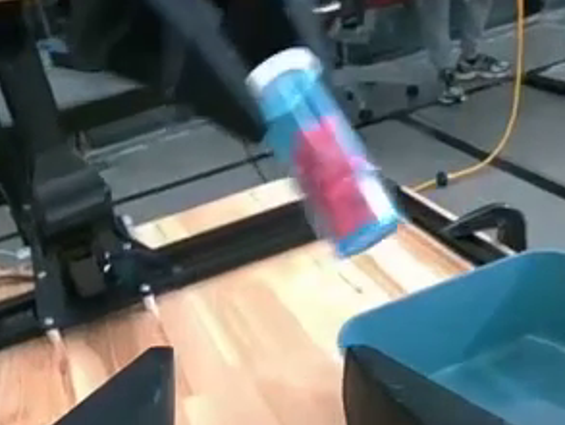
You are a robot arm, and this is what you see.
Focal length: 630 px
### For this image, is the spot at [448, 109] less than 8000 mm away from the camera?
Yes

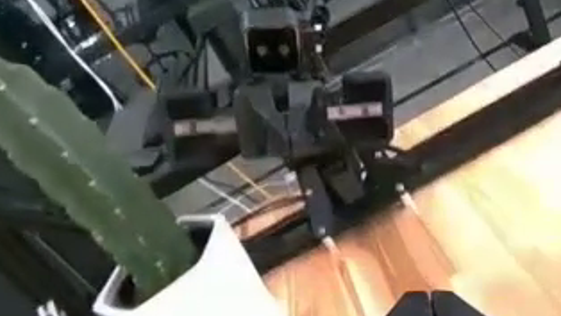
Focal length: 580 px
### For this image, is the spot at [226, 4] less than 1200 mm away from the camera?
Yes

